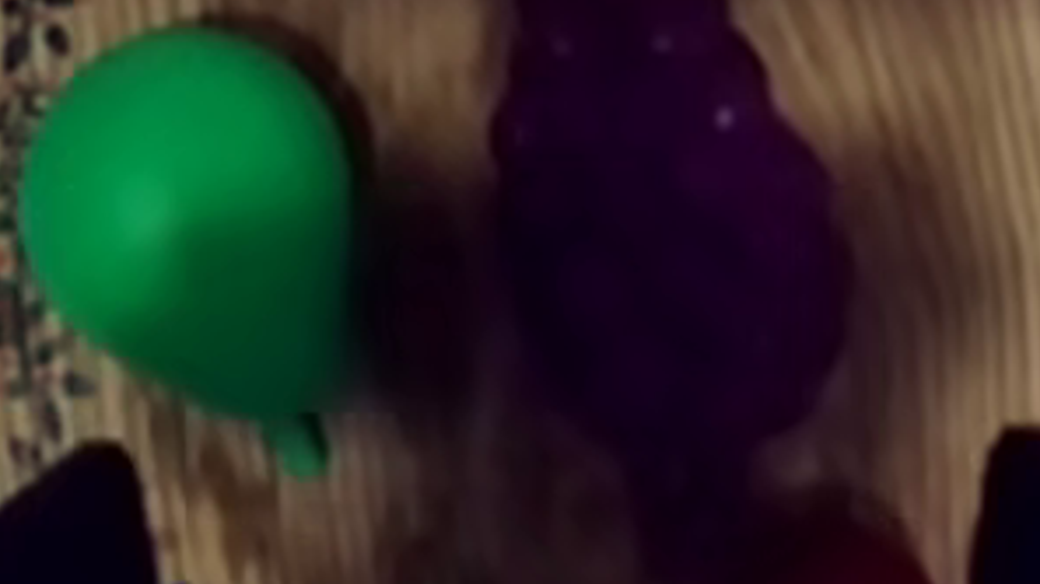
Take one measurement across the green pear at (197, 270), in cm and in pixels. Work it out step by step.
True size ≈ 6.4 cm
Opposite edges: (130, 372), (322, 84)
Size in pixels = sqrt((322 - 130)^2 + (372 - 84)^2) = 346 px
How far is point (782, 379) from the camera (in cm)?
24.5
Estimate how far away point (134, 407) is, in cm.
27.1
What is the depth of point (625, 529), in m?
0.281
